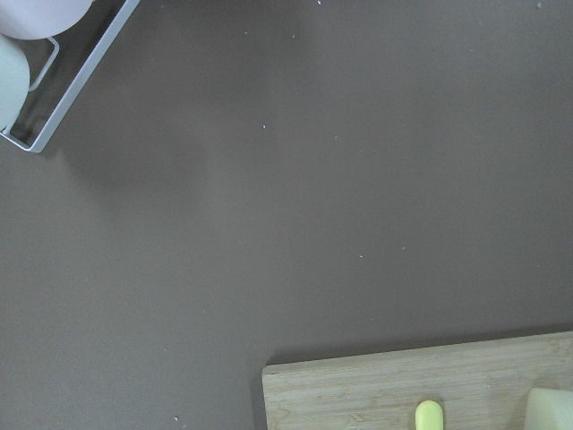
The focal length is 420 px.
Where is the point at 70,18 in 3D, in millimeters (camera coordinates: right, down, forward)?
(-135, -124, 259)

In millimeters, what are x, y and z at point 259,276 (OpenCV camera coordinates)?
(-23, 50, 349)

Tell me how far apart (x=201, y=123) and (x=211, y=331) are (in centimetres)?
17.5

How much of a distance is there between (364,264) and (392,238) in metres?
0.03

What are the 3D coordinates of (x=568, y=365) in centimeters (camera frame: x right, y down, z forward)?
(22.8, 12.1, 33.4)

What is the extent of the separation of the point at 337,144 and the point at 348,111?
0.095 ft

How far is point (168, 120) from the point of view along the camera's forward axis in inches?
13.62

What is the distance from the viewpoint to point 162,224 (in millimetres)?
348

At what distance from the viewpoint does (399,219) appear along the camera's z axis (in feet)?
1.14

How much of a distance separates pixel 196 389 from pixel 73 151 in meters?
0.22

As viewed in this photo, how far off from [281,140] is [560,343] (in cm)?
28.0

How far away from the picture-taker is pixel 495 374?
334mm

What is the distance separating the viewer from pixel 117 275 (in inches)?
13.75

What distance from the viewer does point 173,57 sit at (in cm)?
34.4

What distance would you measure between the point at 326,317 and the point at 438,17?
0.27 meters

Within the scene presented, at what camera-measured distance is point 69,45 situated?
13.34 inches

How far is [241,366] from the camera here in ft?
1.15

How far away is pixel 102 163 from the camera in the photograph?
34.7 centimetres
